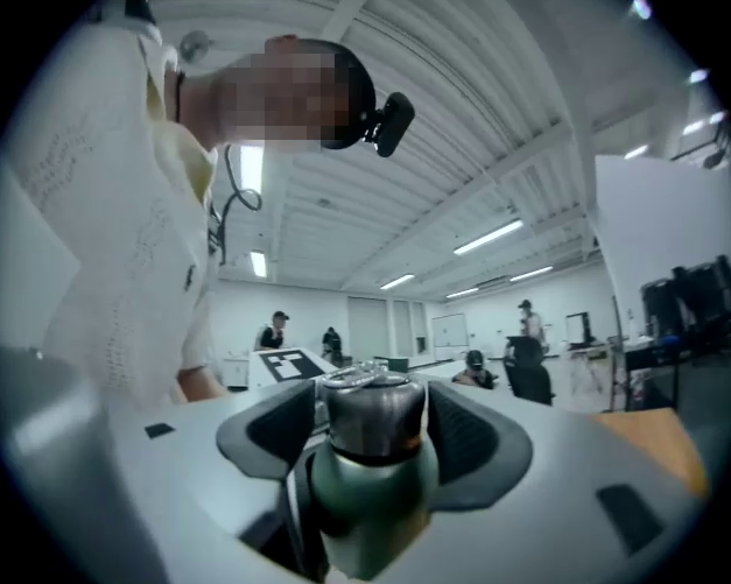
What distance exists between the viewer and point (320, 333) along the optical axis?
4147 millimetres

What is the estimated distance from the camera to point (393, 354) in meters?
4.54

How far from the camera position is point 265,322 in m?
3.68

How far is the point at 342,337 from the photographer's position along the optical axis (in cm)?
428.9

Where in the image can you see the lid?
(371, 414)
